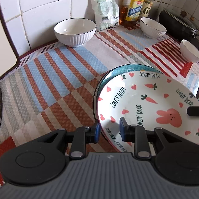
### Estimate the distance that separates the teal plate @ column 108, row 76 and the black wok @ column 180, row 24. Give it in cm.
55.0 centimetres

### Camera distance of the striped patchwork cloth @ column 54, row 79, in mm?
246 millimetres

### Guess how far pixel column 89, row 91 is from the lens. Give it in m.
0.244 metres

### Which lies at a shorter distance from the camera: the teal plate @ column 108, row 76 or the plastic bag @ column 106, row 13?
the teal plate

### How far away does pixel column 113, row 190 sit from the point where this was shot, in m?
0.038 metres

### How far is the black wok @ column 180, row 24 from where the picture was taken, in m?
0.378 metres

